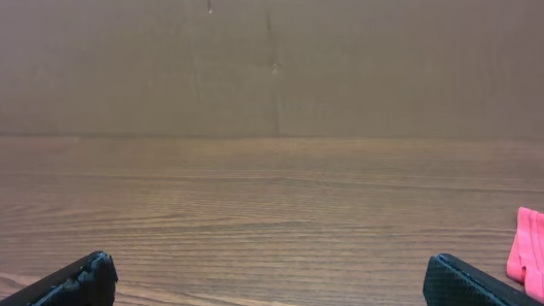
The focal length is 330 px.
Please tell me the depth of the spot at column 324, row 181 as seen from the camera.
0.486 m
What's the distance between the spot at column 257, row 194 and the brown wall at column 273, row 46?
0.260 m
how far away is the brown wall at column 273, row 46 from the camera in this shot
0.570 m
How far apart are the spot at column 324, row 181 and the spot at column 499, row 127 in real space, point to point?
0.329 m
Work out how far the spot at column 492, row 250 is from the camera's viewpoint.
0.342 m
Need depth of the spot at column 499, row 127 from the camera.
0.561 m
